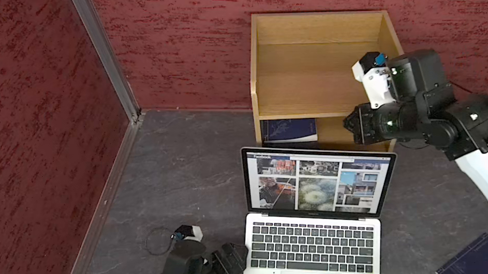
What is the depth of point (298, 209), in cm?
84.1
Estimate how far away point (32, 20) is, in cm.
78.6
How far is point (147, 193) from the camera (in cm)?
104.0
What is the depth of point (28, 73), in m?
0.784
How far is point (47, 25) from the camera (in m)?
0.845
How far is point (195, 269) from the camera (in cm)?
64.7
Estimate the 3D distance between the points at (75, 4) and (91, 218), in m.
0.564
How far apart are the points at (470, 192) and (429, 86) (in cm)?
66.5
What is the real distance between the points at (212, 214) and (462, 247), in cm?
64.7
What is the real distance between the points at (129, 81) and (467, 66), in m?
1.044
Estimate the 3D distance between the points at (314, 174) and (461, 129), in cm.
35.4
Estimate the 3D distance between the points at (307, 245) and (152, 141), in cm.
61.5
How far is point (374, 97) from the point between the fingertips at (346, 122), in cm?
10.9
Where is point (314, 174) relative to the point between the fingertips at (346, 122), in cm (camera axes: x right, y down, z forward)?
-5.7, 10.1, 5.5
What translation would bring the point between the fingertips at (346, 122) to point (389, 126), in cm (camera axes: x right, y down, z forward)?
4.9, 1.4, -13.0
